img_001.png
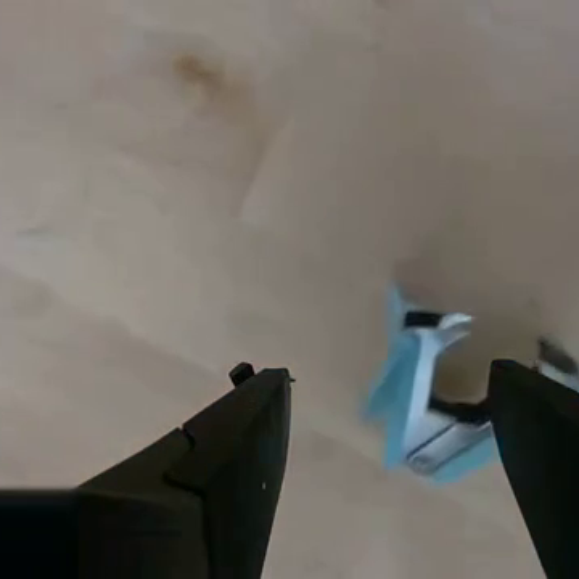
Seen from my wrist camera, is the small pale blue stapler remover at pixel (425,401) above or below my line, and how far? down: 0.7 in
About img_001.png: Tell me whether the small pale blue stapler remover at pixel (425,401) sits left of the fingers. no
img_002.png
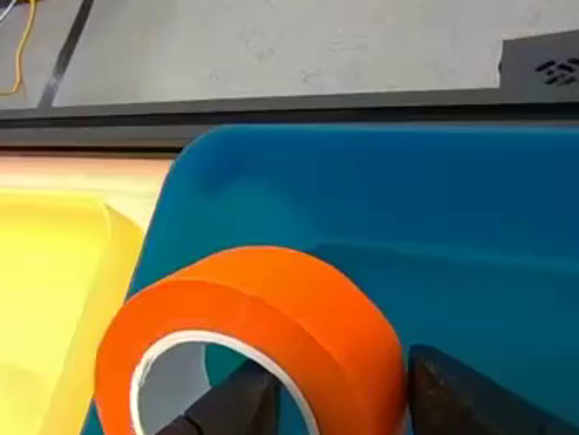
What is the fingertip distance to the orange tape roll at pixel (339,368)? approximately 0.9 in
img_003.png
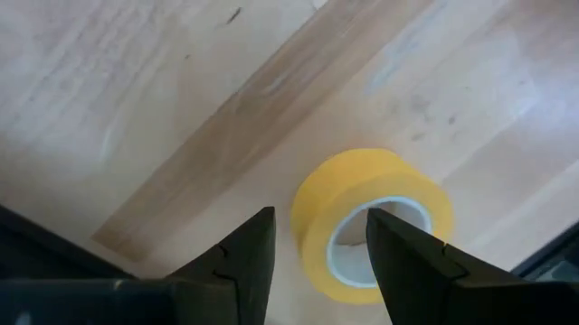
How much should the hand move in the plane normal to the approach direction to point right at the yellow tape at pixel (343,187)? right: 0.3 in / up: 0.5 in
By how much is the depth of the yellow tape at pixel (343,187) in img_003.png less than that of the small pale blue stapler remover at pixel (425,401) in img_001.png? 1.2 in
